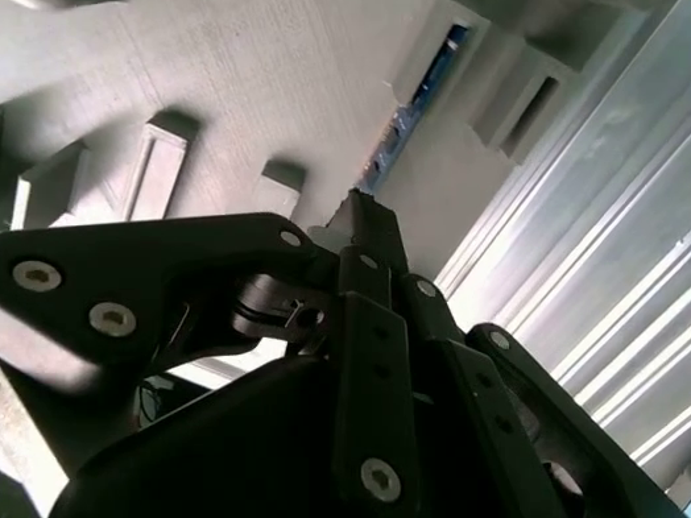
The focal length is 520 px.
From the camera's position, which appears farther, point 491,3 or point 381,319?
point 491,3

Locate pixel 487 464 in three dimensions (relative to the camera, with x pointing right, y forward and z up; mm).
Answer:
(21, 77, -30)

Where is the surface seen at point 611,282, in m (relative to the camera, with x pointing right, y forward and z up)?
(0.123, 0.244, -0.011)

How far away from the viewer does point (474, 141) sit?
20.7 cm

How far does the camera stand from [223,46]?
19.0 cm

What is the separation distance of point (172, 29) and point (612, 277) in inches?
8.45

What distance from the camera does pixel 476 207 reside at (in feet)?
0.728

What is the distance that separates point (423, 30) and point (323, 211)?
0.081 meters

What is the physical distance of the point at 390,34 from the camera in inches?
7.39

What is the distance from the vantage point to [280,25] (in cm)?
18.6

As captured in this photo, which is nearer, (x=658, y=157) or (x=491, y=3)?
(x=491, y=3)

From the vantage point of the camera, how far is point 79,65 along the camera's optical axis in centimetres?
19.4

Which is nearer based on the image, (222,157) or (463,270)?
(222,157)

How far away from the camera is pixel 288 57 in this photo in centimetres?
19.2

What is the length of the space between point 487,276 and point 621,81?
0.314 feet

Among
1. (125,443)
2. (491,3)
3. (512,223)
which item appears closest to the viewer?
(125,443)

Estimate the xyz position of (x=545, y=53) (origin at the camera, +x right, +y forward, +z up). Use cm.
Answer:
(6.6, 17.6, 6.8)

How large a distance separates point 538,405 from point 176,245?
0.081 metres

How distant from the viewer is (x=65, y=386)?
0.226ft

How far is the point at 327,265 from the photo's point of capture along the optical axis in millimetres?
122

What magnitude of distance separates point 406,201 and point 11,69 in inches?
6.45

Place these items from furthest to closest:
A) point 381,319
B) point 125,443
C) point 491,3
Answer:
point 491,3, point 381,319, point 125,443

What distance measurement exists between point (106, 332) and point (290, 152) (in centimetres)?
14.9
